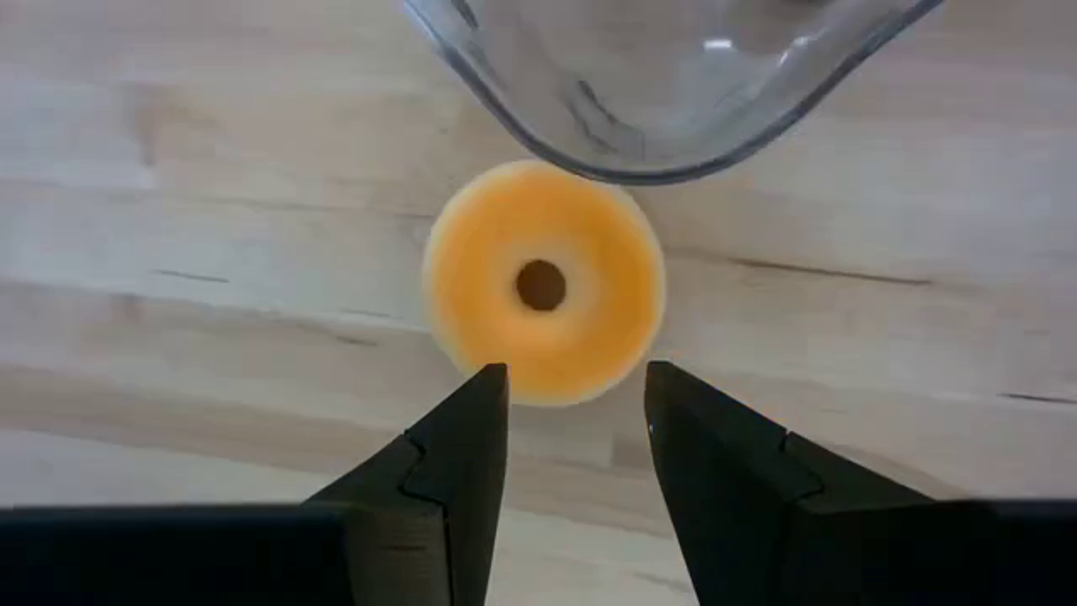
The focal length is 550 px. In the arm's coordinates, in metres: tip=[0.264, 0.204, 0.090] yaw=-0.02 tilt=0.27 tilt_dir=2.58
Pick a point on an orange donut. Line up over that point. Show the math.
Orange donut: pixel (544, 271)
Where the gripper would land: (620, 313)
Gap right in the picture ≈ -0.025 m
Gap up in the picture ≈ 0.011 m
Picture right, in the arm's axes = (cos(yaw), sin(yaw)) = (cos(-0.02), sin(-0.02)) = (1.000, -0.020)
Picture up, in the arm's axes = (-sin(yaw), cos(yaw)) = (0.020, 1.000)
Move = gap right * picture right + gap up * picture up = -0.025 * (1.000, -0.020) + 0.011 * (0.020, 1.000) = (-0.025, 0.011) m
Target = tip + move = (0.264, 0.204) + (-0.025, 0.011) = (0.239, 0.215) m
Length of the move = sqrt((-0.025)^2 + 0.011^2) = 0.027 m
Lined up already (within 0.02 m)? 0.027 >= 0.02, so no
